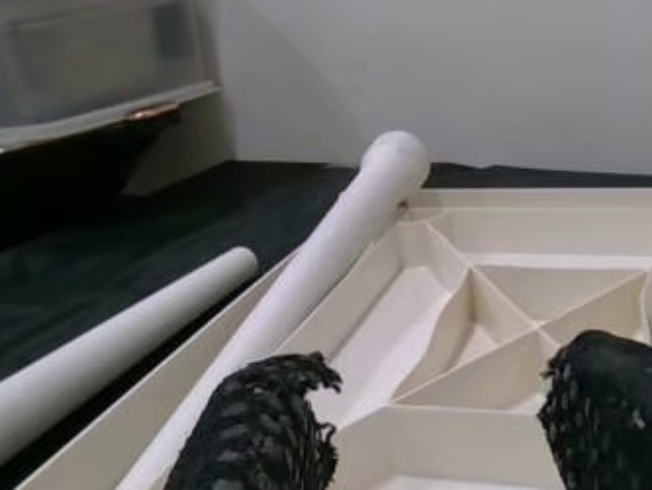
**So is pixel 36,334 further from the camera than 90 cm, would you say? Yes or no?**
No.

